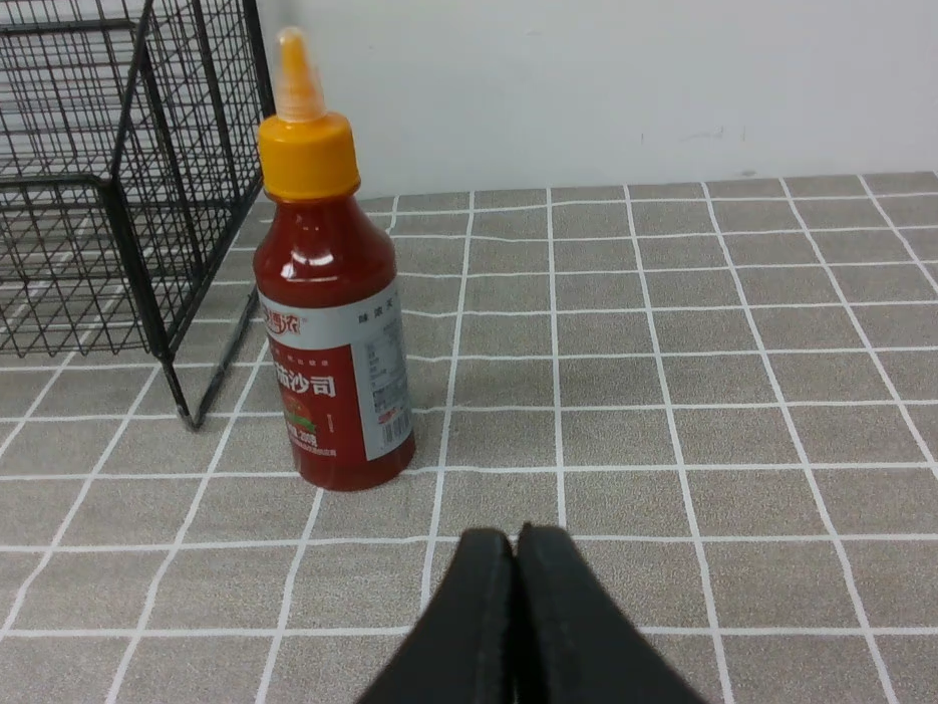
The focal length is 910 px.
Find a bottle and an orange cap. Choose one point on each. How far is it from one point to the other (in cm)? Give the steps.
Bottle: at (325, 253), depth: about 31.3 cm
Orange cap: at (307, 138), depth: about 29.5 cm
Offset across the image: about 3.5 cm
Depth offset = 31.3 - 29.5 = 1.8 cm
Distance = sqrt(offset across the image^2 + depth offset^2) = sqrt(3.5^2 + 1.8^2) = 3.9 cm
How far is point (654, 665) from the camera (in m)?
0.082
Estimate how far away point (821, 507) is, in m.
0.347
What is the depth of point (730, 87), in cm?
55.1
